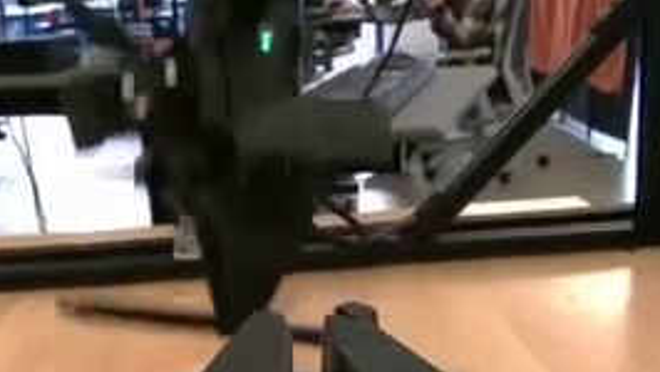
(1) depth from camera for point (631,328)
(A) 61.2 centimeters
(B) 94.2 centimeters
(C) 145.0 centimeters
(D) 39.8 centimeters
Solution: (A)
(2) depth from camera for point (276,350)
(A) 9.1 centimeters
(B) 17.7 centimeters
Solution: (A)
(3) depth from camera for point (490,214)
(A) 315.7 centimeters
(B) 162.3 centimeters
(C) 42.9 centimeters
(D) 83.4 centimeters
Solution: (D)
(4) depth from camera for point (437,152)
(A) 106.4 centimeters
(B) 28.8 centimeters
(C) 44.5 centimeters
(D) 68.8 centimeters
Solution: (A)
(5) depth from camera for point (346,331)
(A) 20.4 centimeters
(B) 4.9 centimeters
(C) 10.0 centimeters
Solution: (C)
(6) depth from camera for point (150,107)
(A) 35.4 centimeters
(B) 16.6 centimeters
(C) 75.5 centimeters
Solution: (A)
